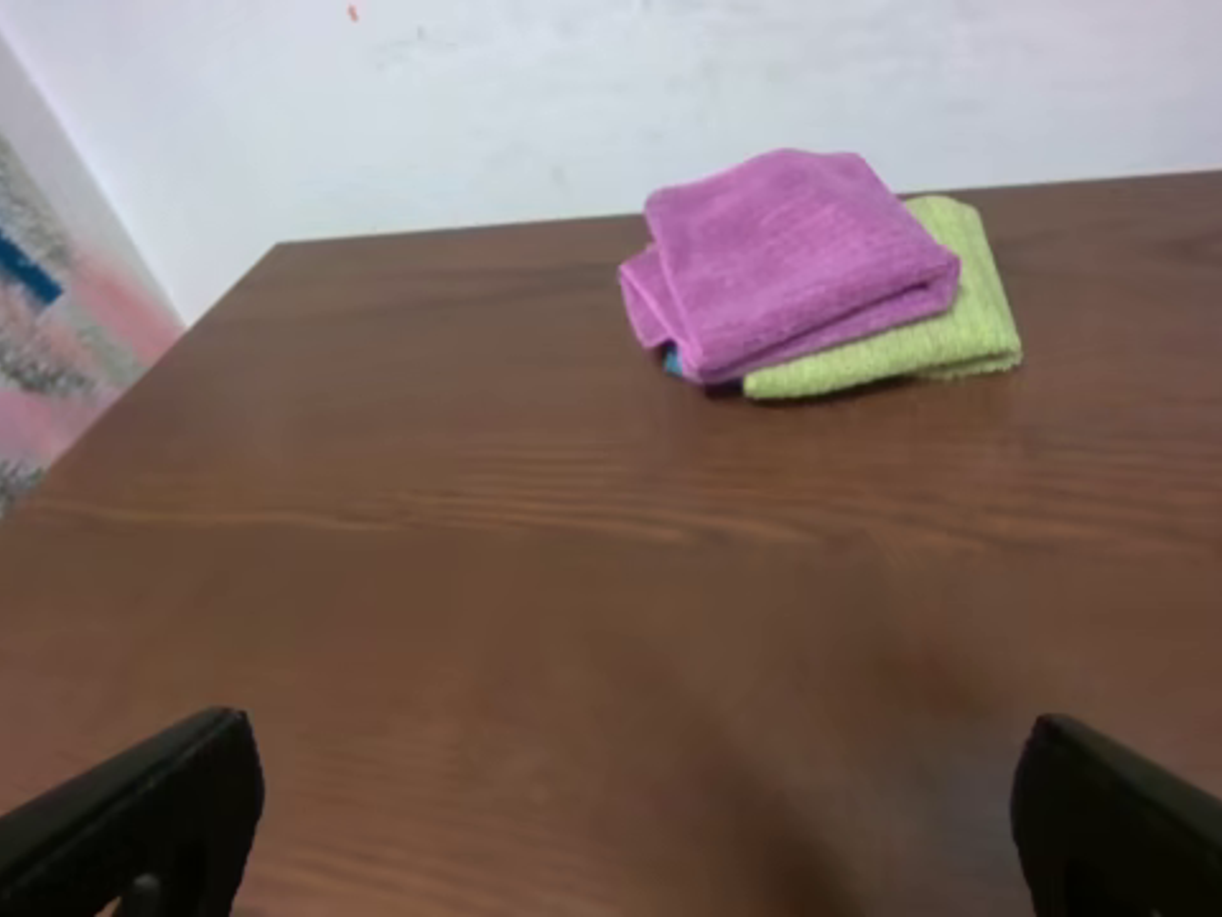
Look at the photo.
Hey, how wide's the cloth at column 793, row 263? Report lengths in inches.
around 6.2 inches
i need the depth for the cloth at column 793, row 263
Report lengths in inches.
around 17.1 inches
